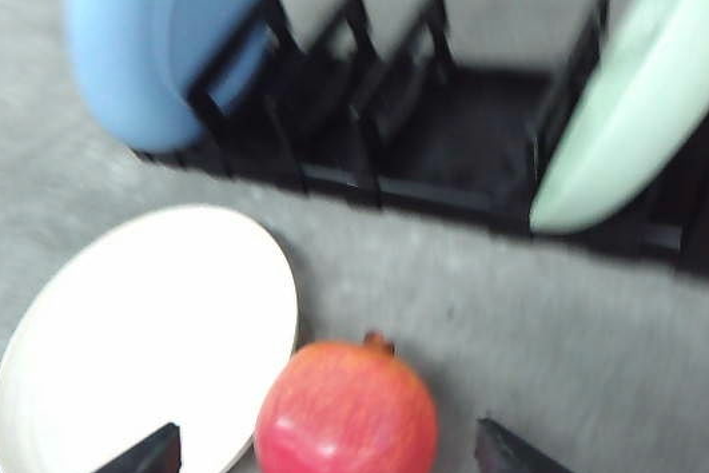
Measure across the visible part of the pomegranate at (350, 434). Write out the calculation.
Physical size ≈ 7.5 cm
Endpoints: (255, 450), (436, 420)
Size in the image = √((436 - 255)² + (450 - 420)²) = 183 px
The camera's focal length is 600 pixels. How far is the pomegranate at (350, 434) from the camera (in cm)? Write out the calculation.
Distance = focal length · physical size / size in the image = 600 · 7.5 / 183 = 24.6 cm
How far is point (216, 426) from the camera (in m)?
0.329
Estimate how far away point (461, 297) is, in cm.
31.8
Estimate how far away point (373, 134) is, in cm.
33.2
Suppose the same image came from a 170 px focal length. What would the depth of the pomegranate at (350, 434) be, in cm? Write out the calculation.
Distance = focal length · physical size / size in the image = 170 · 7.5 / 183 = 7.0 cm
